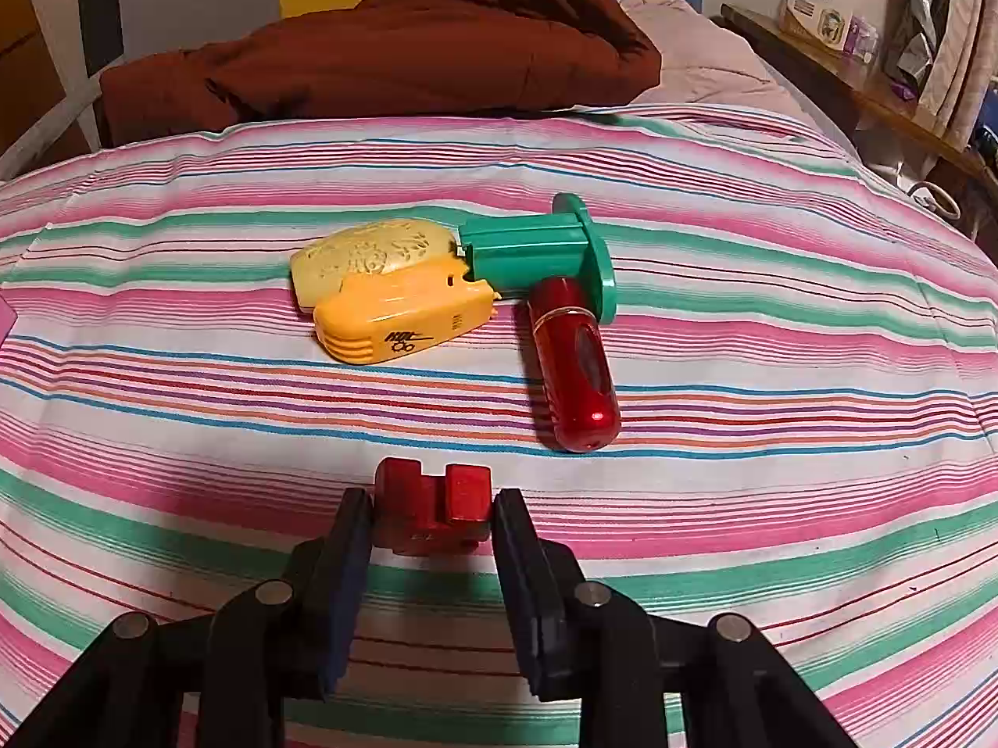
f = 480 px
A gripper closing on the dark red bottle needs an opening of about 1.0 in.
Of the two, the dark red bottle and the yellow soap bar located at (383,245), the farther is the yellow soap bar.
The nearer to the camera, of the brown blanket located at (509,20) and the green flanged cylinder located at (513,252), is the green flanged cylinder.
